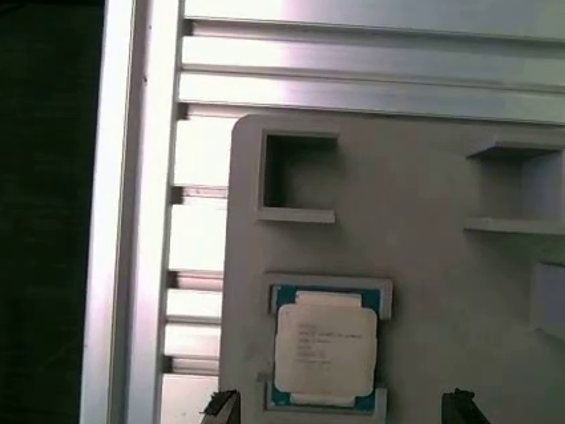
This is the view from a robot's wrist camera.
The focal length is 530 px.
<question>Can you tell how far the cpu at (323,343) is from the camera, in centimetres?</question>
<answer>22.5 centimetres</answer>
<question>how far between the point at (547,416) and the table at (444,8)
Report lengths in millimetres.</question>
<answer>197 millimetres</answer>
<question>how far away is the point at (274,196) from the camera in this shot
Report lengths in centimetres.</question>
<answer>23.2 centimetres</answer>
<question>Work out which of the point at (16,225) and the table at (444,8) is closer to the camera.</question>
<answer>the table at (444,8)</answer>
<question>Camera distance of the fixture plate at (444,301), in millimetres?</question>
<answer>239 millimetres</answer>
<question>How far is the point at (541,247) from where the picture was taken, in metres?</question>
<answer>0.236 metres</answer>
